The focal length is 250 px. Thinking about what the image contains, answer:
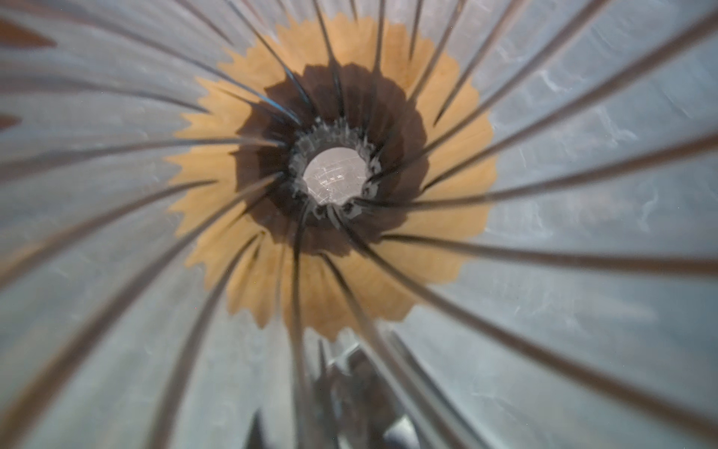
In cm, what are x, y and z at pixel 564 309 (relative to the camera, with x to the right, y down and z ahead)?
(14.9, 5.8, 17.4)

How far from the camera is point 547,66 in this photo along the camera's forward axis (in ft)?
0.70

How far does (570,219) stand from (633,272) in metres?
0.05

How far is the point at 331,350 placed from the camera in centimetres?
18.2

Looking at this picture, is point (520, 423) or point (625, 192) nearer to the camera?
point (520, 423)

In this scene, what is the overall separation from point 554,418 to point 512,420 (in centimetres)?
2.6

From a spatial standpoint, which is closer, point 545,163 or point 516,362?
point 516,362

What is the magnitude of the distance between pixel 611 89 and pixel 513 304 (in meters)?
0.18

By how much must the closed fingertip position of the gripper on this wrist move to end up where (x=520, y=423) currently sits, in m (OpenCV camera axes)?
(0.112, 0.073, 0.069)

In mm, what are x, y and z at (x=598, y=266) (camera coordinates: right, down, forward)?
(177, 31, 178)

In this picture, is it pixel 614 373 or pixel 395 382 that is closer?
pixel 395 382

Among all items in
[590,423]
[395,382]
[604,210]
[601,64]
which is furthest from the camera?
[601,64]

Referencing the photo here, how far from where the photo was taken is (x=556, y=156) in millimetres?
196

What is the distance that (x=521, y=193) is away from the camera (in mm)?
193

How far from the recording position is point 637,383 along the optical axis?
16.2 cm

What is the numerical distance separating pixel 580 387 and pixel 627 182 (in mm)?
142

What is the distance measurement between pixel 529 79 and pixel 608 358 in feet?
0.66

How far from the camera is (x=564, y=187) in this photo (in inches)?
7.52

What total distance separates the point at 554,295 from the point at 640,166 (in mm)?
116

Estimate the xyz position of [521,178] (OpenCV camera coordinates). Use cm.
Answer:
(13.4, -3.0, 19.5)

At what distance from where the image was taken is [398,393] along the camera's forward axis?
7.0cm

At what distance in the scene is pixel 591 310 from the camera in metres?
0.17

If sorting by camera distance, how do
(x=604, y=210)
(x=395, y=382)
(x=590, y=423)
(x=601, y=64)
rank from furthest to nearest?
(x=601, y=64), (x=604, y=210), (x=590, y=423), (x=395, y=382)

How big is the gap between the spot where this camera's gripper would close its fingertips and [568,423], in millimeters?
172

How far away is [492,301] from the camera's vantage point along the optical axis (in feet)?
0.59

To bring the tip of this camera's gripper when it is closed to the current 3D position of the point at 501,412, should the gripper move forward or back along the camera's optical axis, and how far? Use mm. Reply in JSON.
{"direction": "forward", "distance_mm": 70}

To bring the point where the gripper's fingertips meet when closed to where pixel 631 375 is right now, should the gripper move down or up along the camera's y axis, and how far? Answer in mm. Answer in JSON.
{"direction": "down", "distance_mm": 44}
